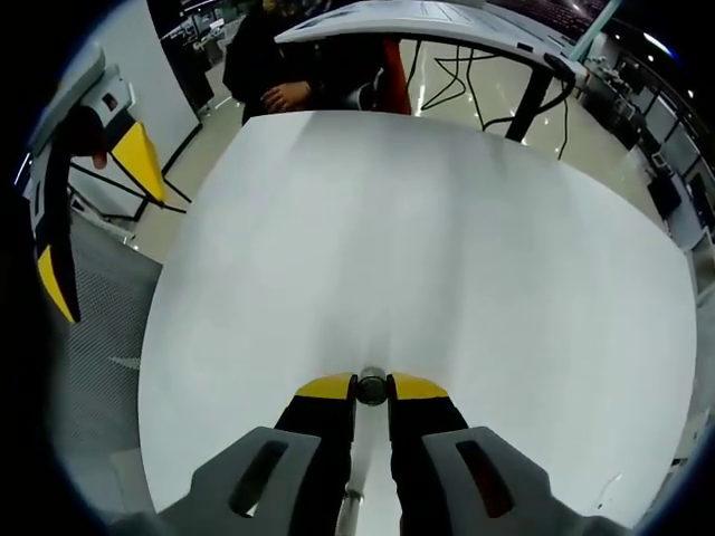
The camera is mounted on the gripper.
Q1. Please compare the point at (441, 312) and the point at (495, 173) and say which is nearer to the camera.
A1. The point at (441, 312).

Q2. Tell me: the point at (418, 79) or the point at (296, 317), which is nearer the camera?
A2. The point at (296, 317).

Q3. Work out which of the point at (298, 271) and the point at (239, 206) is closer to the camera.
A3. The point at (298, 271).

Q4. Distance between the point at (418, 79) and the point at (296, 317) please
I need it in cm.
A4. Approx. 242.3 centimeters.

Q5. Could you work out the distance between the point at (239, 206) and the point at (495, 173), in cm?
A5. Approx. 26.6 centimeters.

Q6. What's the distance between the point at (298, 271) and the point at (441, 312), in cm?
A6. Approx. 11.1 centimeters.

